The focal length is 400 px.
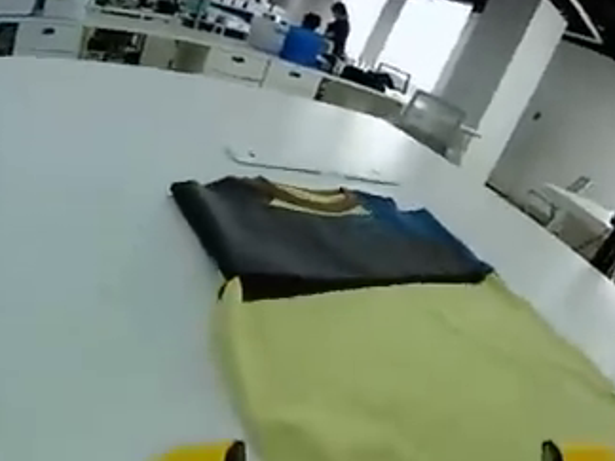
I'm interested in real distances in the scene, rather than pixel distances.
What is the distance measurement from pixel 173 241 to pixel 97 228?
65 mm

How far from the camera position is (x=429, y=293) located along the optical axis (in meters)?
0.364

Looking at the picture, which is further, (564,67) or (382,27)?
(382,27)

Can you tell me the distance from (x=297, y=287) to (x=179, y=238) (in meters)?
0.104

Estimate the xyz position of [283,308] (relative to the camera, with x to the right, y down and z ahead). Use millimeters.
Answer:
(-17, 53, 275)

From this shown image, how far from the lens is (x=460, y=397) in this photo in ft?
0.799

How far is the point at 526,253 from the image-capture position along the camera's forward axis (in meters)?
0.606

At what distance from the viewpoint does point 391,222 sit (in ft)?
1.563

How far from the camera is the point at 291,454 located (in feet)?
0.571

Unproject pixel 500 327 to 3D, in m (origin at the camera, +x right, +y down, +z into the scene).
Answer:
(0.186, 0.093, 0.348)

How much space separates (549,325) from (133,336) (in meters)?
0.419

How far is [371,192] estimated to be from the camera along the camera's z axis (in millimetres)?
573

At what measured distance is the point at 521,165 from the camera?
4562mm

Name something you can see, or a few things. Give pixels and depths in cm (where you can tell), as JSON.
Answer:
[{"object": "flat garment", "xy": [409, 401], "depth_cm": 22.9}, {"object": "tabletop", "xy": [10, 268]}]

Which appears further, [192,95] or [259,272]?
[192,95]

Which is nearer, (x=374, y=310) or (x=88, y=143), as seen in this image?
(x=374, y=310)

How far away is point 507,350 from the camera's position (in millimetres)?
315

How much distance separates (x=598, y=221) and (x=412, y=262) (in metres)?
2.070
